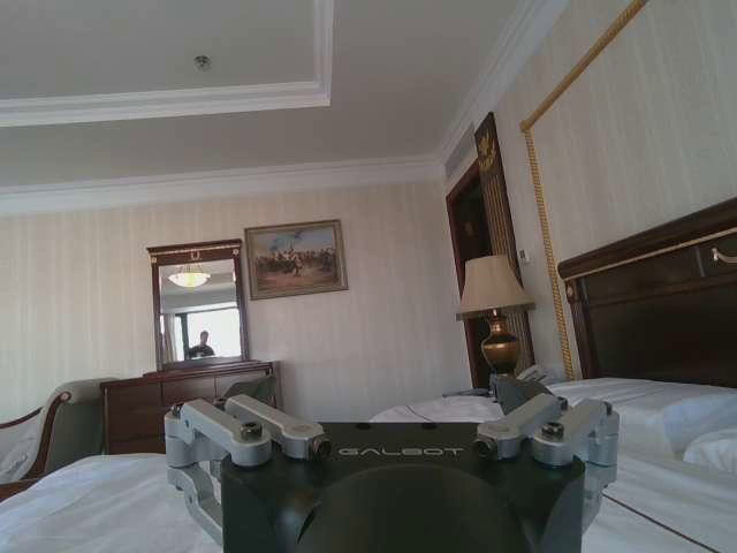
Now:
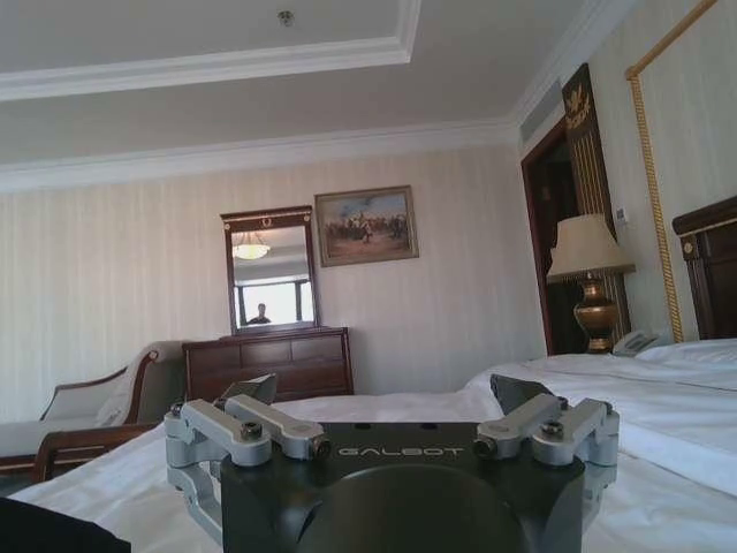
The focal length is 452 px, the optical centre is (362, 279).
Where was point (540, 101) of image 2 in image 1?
[459, 143]
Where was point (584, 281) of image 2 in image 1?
[490, 318]
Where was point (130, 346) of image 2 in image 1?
[47, 385]
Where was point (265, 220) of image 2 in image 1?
[193, 254]
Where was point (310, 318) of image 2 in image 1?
[238, 352]
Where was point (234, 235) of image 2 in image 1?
[161, 268]
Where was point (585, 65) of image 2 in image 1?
[491, 113]
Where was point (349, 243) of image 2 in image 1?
[279, 276]
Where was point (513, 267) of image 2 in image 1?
[439, 299]
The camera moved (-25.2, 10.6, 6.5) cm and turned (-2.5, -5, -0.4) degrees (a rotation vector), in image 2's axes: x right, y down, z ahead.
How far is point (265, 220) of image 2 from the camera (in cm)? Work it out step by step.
Match in image 1: (193, 254)
Lens distortion: small
With the camera's turn undone = (193, 254) rotated by (2.5, 5, 0.4) degrees = (236, 234)
Shift in x = 236 - 265 = -29 px
Pixels from centre = 236 - 362 = -126 px
Depth = (focal length * move right - pixels from centre * move ahead) / shift = (452 * (-25.2) - (-126) * 6.5) / (-29) = (-11390.4 - (-819)) / (-29) = -10571.4 / (-29) = 364.5 cm
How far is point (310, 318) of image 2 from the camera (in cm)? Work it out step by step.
Match in image 1: (238, 352)
Lens distortion: small
With the camera's turn undone = (238, 352) rotated by (2.5, 5, 0.4) degrees = (280, 330)
Shift in x = 280 - 310 = -30 px
Pixels from centre = 280 - 362 = -82 px
Depth = (focal length * move right - pixels from centre * move ahead) / shift = (452 * (-25.2) - (-82) * 6.5) / (-30) = (-11390.4 - (-533)) / (-30) = -10857.4 / (-30) = 361.9 cm
